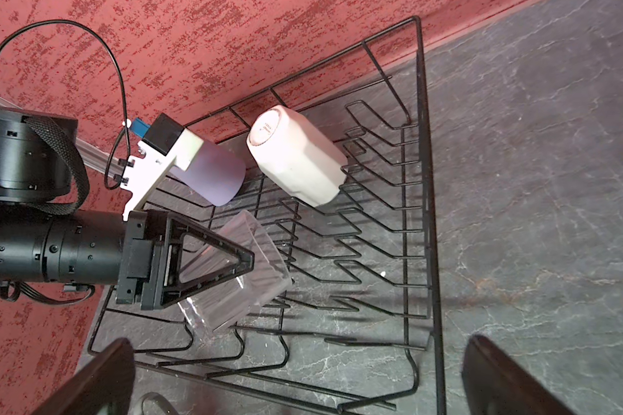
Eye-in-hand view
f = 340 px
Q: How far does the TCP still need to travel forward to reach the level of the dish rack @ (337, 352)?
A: About 0.175 meters along the axis.
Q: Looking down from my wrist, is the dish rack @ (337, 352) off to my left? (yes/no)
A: no
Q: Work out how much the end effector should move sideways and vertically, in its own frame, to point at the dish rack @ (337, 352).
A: Shift 0.050 meters right and 0.240 meters down.
